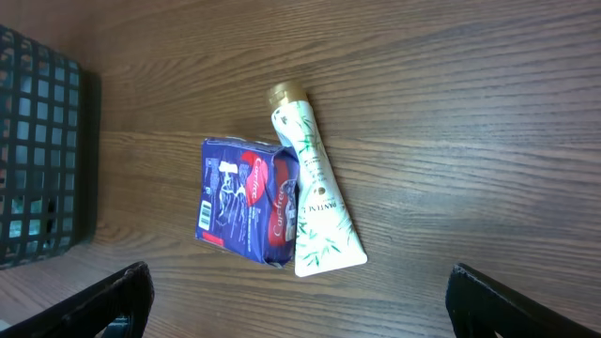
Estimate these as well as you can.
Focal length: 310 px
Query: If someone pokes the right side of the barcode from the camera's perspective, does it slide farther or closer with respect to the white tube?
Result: farther
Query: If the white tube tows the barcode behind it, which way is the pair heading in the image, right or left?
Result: right
